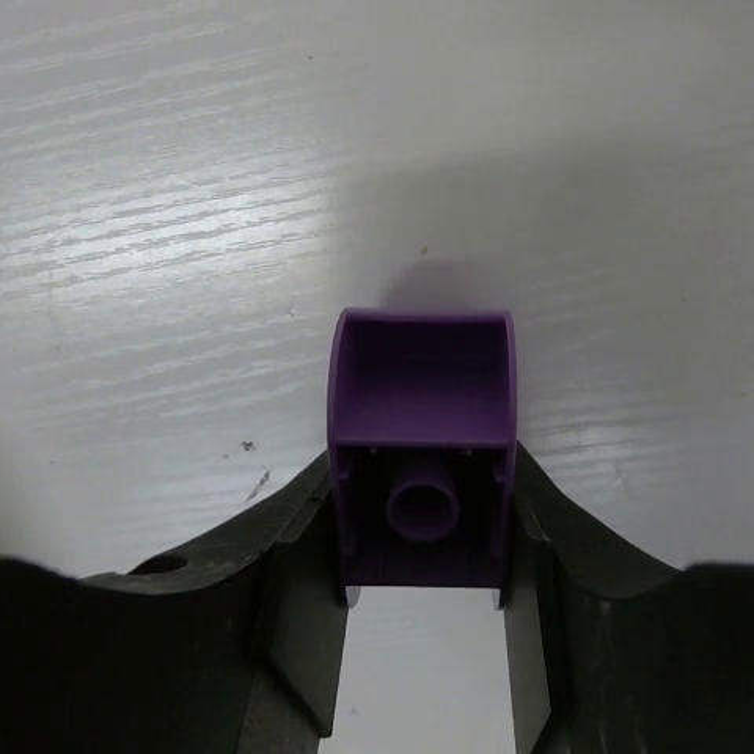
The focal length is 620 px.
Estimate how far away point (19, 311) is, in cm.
13.5
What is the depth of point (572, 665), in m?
0.053
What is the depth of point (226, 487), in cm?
15.3
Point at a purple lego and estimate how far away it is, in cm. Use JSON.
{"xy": [420, 384], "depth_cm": 11.5}
